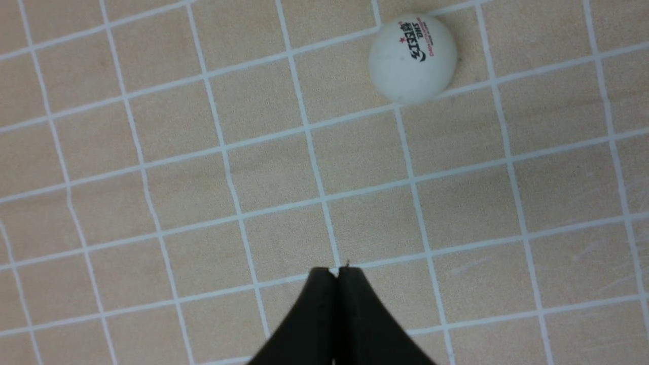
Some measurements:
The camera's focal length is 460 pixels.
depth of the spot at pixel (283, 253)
24.8 cm.

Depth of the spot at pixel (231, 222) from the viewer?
25.0 cm.

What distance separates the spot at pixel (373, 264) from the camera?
24.1 cm.

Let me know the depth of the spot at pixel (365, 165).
23.7 cm.

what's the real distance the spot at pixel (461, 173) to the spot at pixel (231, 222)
12.4 cm.

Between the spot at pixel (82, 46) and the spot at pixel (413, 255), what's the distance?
21.3 cm.

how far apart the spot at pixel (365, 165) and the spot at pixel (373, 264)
5.3 cm.

